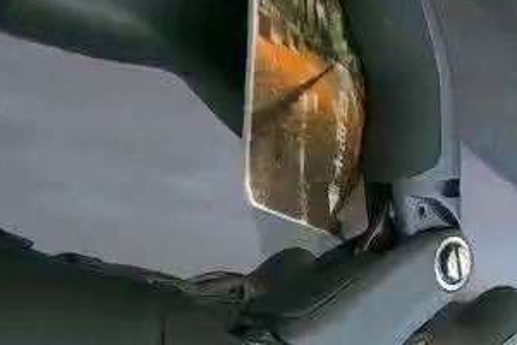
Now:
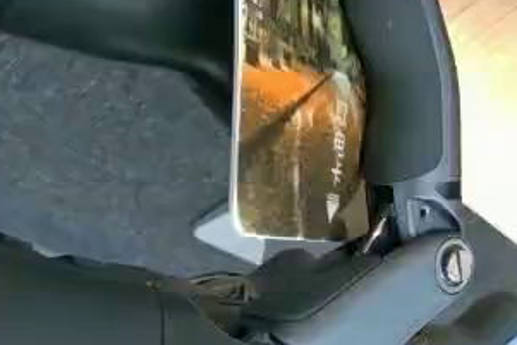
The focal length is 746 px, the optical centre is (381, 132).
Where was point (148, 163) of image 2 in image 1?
out of view
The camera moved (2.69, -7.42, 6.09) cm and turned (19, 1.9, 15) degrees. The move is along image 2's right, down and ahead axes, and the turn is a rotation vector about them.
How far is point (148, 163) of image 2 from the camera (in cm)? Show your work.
Same point in image 1: out of view, so can't triangulate
Depth by eye ≈ 133.4 cm
